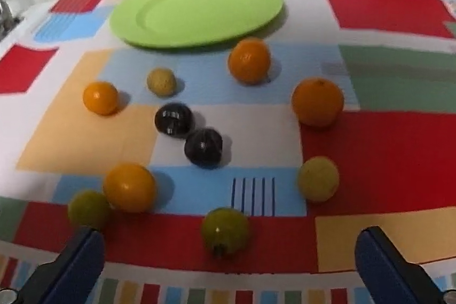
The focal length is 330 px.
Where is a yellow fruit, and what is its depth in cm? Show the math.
Position in the image: (318, 179)
Edges: (318, 156), (318, 202)
Size in pixels = 202 − 156 = 46 px
Physical size ≈ 2.8 cm
Distance from the camera = focal length × physical size / size in pixels = 330 × 2.8 / 46 = 20.1 cm
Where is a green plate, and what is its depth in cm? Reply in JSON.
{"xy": [185, 10], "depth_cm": 40.9}
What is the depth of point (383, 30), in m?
0.365
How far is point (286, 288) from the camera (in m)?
0.169
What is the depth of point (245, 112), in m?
0.272
